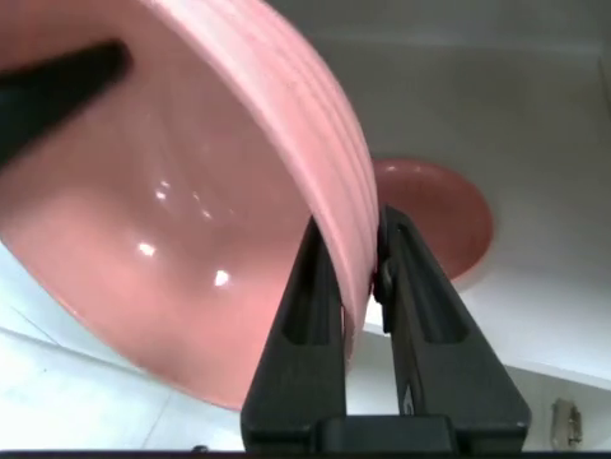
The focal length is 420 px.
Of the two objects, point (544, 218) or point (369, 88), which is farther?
point (369, 88)

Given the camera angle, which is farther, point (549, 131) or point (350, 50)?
point (350, 50)

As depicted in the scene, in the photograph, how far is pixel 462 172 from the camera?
41.2 cm

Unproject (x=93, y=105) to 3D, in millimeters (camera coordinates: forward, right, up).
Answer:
(144, -72, 42)

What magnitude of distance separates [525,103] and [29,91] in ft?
1.59

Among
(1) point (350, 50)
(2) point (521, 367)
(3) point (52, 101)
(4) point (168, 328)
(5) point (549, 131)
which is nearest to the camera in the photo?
(3) point (52, 101)

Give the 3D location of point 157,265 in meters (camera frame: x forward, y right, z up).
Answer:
(0.170, -0.060, -0.015)

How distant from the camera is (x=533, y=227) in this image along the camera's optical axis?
350mm

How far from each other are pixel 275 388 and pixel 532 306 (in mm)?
299

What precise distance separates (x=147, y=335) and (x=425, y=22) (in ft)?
1.99

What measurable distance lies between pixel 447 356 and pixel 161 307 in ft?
0.41

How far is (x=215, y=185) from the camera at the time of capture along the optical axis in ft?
0.51

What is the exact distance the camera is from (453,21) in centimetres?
58.2

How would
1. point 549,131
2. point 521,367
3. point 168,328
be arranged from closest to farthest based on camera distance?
point 168,328, point 521,367, point 549,131

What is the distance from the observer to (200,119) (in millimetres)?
140

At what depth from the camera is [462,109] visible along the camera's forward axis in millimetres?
473

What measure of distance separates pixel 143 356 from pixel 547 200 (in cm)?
36.0

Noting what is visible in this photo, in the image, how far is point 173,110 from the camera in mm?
143

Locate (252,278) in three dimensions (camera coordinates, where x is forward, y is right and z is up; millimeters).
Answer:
(159, -20, -19)

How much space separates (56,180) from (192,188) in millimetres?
48

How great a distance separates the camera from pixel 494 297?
12.49 inches

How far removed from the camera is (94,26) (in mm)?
123

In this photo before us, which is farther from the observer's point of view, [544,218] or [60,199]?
[544,218]
